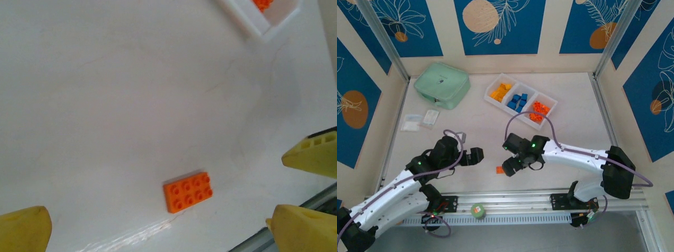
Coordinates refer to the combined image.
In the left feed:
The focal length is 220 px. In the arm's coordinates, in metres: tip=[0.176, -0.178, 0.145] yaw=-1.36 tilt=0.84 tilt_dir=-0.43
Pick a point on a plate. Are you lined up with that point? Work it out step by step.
Plate: pixel (281, 15)
Spot straight below the gripper: (81, 197)
Offset right in the picture ≈ 0.275 m
Offset up in the picture ≈ 0.263 m
Picture right, in the arm's axes = (cos(yaw), sin(yaw)) = (cos(-1.36), sin(-1.36)) = (0.209, -0.978)
Picture up, in the arm's axes = (-sin(yaw), cos(yaw)) = (0.978, 0.209)
Move = offset right × picture right + offset up × picture up = 0.275 × (0.209, -0.978) + 0.263 × (0.978, 0.209) = (0.315, -0.214) m
New position = tip + move = (0.176, -0.178) + (0.315, -0.214) = (0.491, -0.392) m
Length of the move = √(0.315² + (-0.214)²) = 0.381 m
Lined up (within 0.02 m)? 0.381 ≥ 0.02, so no
